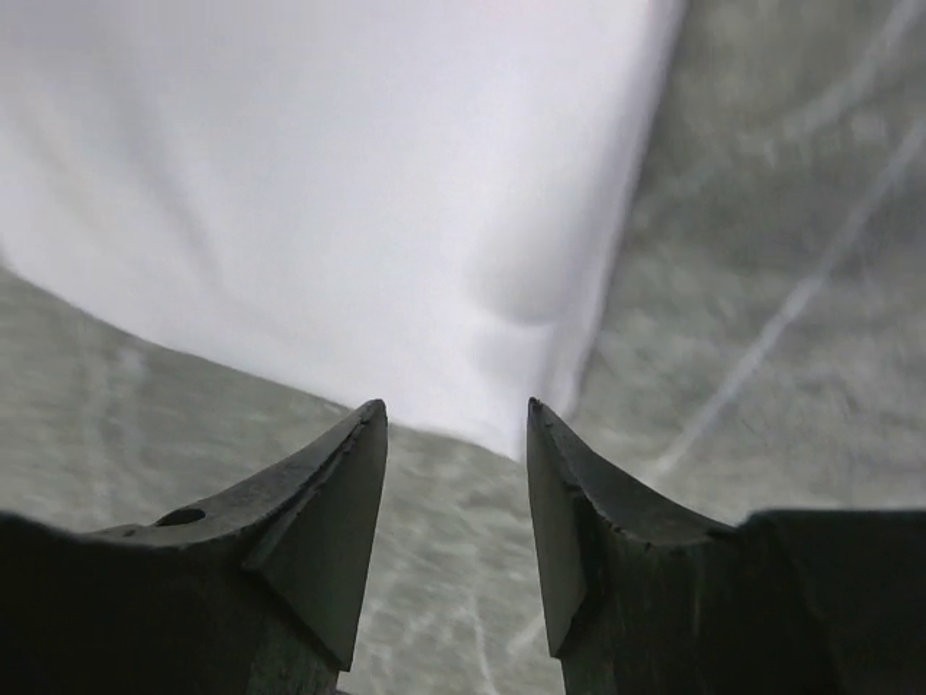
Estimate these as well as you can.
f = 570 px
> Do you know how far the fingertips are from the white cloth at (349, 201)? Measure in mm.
81
